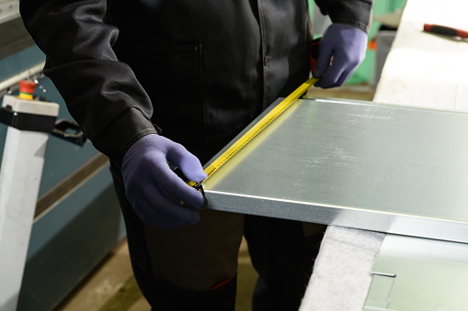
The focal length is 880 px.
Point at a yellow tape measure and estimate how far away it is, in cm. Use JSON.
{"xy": [257, 127], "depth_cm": 149.6}
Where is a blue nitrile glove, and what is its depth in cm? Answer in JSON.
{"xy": [162, 182], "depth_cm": 134.8}
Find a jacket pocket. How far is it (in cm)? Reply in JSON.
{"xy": [170, 85], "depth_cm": 163.8}
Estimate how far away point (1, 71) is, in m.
1.899
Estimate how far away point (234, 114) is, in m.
1.691
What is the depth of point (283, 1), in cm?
170.2
